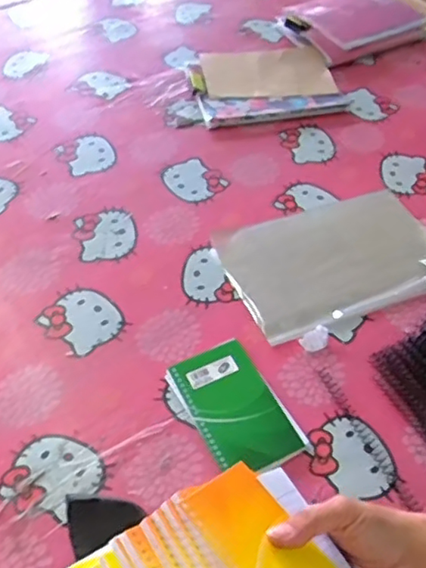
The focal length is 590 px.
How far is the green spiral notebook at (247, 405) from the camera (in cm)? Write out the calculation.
Endpoints: (201, 352), (273, 467)
True size ~ 13.0 cm
Size in pixels = sqrt((273 - 201)**2 + (467 - 352)**2) = 136 px
Depth = focal length * true size / size in pixels = 590 * 13.0 / 136 = 56.4 cm
